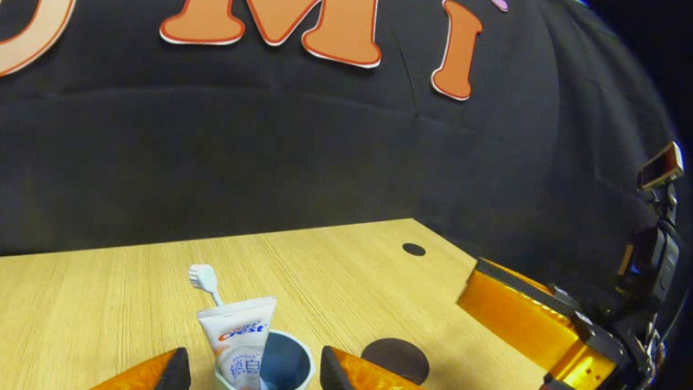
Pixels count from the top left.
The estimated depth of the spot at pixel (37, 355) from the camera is 147 mm.
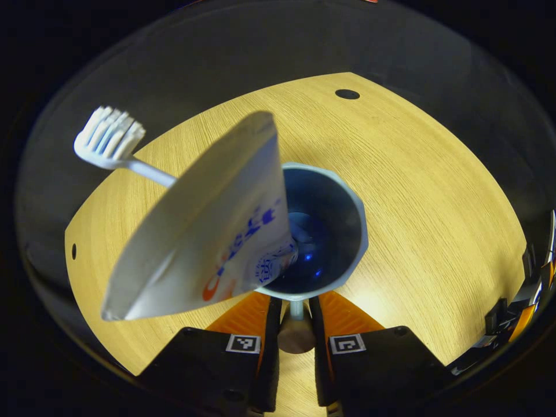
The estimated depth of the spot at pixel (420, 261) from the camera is 168 mm.
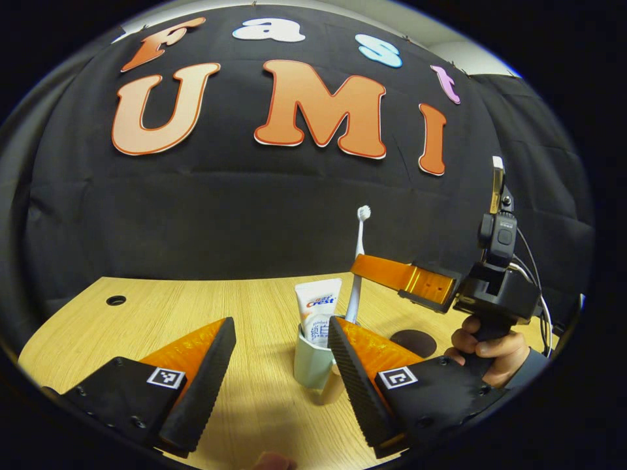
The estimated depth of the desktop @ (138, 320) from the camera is 284 mm.
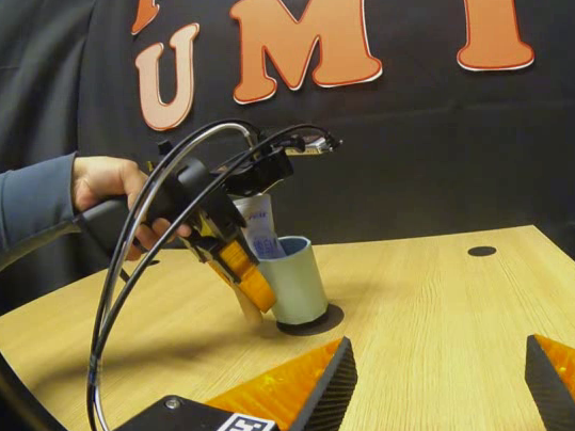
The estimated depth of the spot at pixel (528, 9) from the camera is 451 mm.
